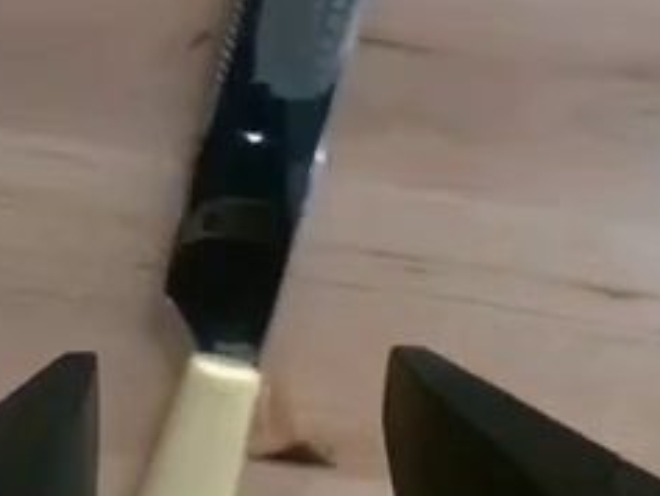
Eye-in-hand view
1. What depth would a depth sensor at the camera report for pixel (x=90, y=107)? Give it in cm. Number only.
11.6
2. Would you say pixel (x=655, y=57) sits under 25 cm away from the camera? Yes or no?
Yes.
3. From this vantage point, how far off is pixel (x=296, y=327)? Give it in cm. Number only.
13.4
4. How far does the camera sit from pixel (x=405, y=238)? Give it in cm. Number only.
13.3
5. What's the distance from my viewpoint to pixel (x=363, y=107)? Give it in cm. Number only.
12.6
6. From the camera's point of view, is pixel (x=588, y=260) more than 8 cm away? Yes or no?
Yes.
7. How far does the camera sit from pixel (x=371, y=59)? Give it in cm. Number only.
12.4
